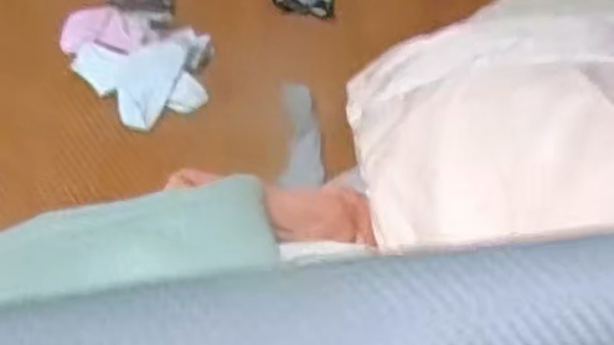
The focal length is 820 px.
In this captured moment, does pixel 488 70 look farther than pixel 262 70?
No

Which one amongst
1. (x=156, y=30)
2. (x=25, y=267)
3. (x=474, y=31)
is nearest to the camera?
(x=25, y=267)

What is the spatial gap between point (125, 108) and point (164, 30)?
0.411 ft

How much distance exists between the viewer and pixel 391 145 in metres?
0.848

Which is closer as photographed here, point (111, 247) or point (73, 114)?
point (111, 247)

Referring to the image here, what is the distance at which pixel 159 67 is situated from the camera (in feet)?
3.383

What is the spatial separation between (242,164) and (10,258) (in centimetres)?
40.3

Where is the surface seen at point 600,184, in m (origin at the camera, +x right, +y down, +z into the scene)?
(0.268, 0.011, 0.747)

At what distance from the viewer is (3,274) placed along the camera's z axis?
809 mm

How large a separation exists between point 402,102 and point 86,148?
0.484 meters

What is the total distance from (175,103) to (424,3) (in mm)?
380

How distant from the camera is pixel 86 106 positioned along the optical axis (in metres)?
1.140

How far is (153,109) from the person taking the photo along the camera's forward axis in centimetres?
101.7

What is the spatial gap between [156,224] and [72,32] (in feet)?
1.229

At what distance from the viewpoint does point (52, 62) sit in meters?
1.135

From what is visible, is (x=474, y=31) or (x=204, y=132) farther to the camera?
(x=204, y=132)

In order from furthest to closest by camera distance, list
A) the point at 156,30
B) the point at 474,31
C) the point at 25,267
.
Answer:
the point at 156,30
the point at 474,31
the point at 25,267

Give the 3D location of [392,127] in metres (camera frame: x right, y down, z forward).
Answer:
(0.089, -0.047, 0.859)

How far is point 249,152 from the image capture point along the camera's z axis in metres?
1.156

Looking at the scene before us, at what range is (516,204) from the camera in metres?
0.785

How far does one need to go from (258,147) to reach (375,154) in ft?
1.097

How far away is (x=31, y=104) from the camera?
1126mm

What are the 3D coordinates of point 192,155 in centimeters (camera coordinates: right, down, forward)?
(-16.1, -2.3, 116.1)
